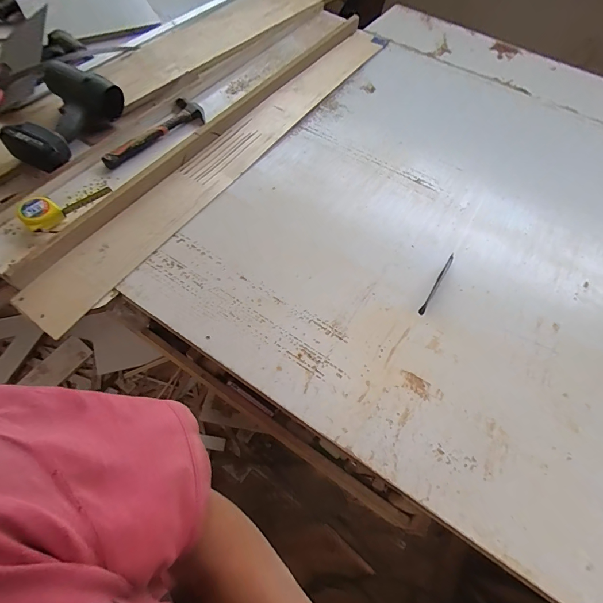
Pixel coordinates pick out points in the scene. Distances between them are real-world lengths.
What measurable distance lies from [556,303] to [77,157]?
1022 mm

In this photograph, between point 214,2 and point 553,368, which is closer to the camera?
point 553,368

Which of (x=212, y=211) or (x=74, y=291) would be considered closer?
(x=74, y=291)

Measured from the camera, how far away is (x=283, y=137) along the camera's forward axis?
0.889 m

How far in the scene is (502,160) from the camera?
1.002 m

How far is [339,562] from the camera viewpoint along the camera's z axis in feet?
3.629

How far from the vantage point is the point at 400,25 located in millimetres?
1249

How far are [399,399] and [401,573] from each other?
2.841 ft

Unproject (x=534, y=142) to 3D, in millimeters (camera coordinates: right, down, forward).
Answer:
(690, -472, 1067)

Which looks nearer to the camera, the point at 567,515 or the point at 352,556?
the point at 567,515

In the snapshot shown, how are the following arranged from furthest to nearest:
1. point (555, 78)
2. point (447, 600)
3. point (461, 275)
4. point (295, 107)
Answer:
point (555, 78)
point (447, 600)
point (295, 107)
point (461, 275)

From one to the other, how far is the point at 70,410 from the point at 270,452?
1081mm

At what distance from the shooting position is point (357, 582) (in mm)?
1093

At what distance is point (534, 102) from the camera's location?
112.4 cm

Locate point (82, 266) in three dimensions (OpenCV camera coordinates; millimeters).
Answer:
(-408, -65, 634)

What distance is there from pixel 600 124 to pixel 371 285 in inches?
39.50

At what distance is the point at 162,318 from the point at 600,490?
0.750 m

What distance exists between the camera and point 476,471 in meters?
0.539

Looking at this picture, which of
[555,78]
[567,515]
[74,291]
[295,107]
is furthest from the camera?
[555,78]

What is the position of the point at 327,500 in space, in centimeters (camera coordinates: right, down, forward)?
(8.3, 65.1, 113.0)

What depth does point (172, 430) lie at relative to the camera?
298mm

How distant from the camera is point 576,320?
0.688 metres

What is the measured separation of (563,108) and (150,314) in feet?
4.376
